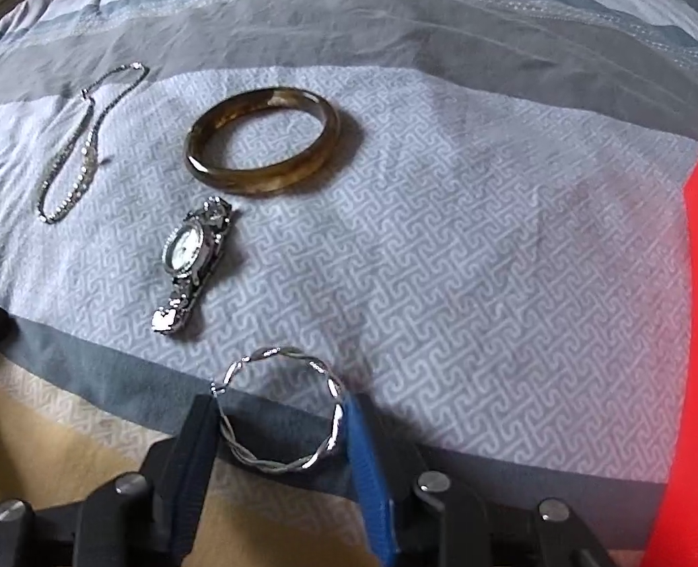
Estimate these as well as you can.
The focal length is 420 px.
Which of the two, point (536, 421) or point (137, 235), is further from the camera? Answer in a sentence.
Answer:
That would be point (137, 235).
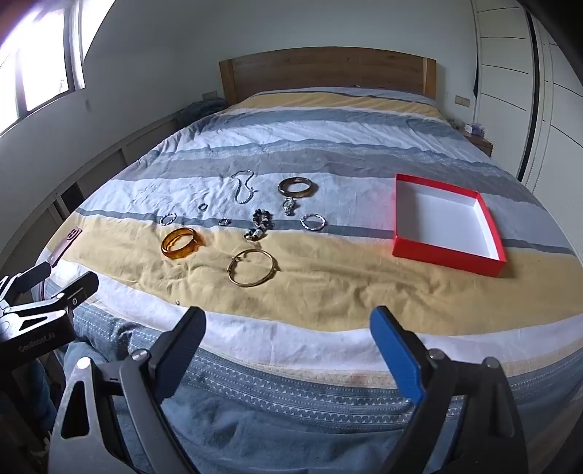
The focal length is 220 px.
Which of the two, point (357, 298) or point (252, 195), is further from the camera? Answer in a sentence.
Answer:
That would be point (252, 195).
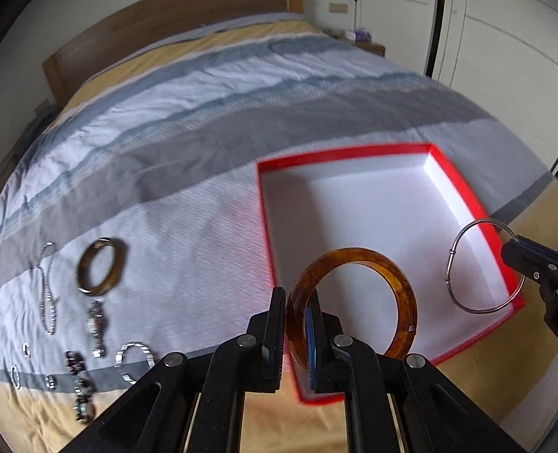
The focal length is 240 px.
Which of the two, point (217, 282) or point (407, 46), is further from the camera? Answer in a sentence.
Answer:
That would be point (407, 46).
